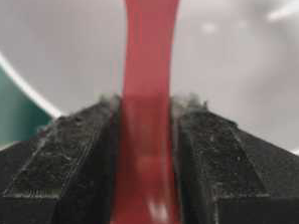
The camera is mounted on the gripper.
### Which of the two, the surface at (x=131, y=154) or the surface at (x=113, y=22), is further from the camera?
surface at (x=113, y=22)

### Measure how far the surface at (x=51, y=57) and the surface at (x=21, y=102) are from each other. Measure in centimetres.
8

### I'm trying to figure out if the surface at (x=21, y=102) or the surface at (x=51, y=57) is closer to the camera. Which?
surface at (x=51, y=57)

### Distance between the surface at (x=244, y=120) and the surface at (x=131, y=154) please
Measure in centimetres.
6

